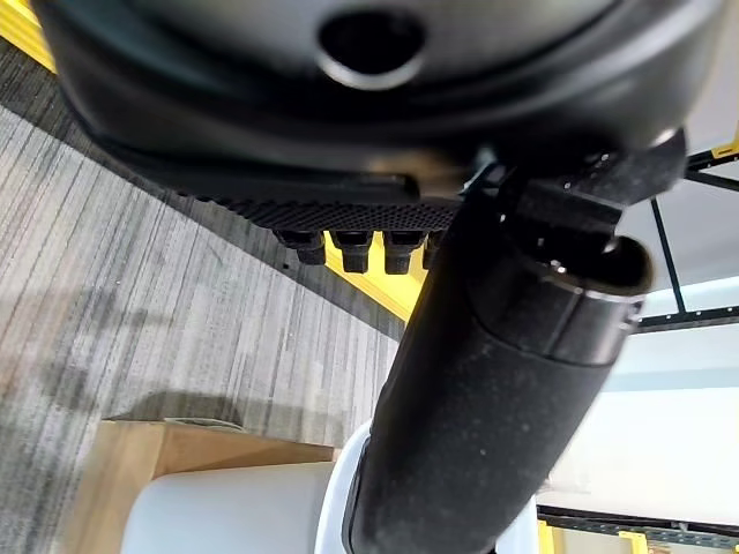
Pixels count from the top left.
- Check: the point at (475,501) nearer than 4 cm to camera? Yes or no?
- No.
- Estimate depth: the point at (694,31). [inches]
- 1.6 in.
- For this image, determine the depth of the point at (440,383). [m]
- 0.072 m.
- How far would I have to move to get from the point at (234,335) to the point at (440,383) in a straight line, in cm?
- 63.5 cm.
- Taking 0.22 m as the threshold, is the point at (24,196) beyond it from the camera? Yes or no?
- Yes.
